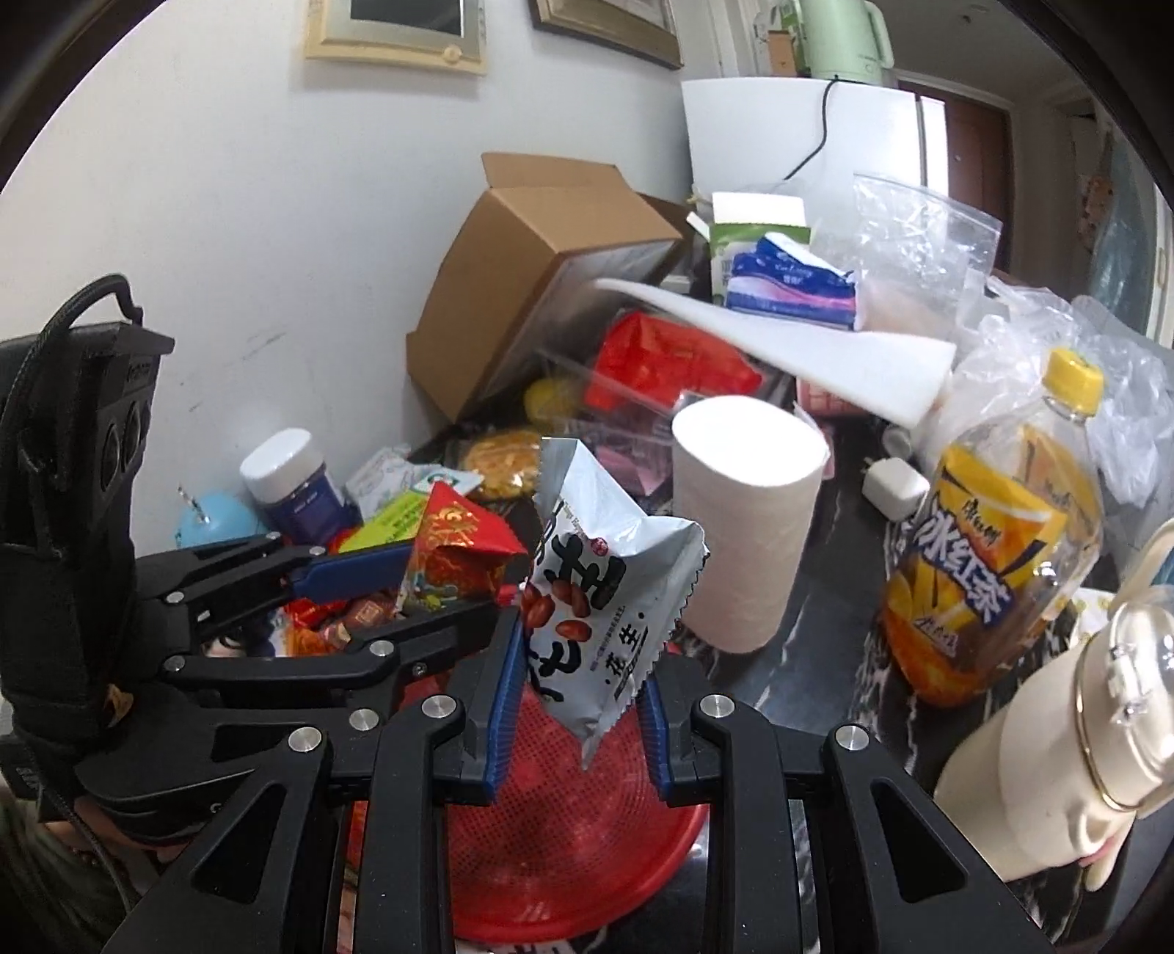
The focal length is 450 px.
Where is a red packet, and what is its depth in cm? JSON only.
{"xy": [462, 551], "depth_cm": 13.9}
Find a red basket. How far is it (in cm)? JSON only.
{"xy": [572, 849], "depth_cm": 17.3}
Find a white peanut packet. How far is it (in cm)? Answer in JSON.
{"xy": [613, 577], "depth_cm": 9.5}
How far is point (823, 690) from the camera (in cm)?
21.7
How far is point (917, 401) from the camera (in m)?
0.215
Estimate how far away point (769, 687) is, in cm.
22.7
